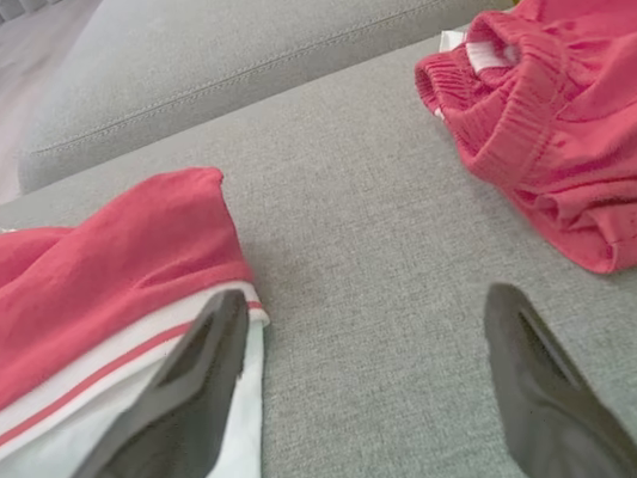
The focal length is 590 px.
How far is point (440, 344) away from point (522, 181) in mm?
62

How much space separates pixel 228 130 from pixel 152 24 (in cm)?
40.0

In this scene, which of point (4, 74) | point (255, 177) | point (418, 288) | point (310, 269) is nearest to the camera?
point (418, 288)

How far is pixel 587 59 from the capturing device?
0.21 metres

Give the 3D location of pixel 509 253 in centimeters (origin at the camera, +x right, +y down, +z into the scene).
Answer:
(6.9, 0.5, 20.7)

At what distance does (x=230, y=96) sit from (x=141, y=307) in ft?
1.39

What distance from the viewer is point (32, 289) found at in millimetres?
213

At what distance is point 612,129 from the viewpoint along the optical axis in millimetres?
184

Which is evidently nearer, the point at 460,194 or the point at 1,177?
the point at 460,194

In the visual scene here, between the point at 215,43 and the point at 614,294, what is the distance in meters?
0.53

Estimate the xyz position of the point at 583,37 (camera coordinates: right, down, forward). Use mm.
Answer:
(117, -89, 254)

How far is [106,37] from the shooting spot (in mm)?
756

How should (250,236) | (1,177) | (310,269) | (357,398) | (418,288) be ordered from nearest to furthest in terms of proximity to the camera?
(357,398) → (418,288) → (310,269) → (250,236) → (1,177)

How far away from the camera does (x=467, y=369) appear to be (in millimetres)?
178

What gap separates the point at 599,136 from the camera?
18.7cm

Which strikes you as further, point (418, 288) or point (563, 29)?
point (563, 29)

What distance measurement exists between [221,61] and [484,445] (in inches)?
20.59

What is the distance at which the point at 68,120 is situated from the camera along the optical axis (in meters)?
0.63

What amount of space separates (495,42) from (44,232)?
21.1 centimetres

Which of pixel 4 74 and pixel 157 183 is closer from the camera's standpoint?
pixel 157 183

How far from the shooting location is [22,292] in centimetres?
21.3

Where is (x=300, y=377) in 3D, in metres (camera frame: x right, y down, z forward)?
(-0.006, 0.046, 0.197)

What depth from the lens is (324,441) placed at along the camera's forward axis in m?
0.18
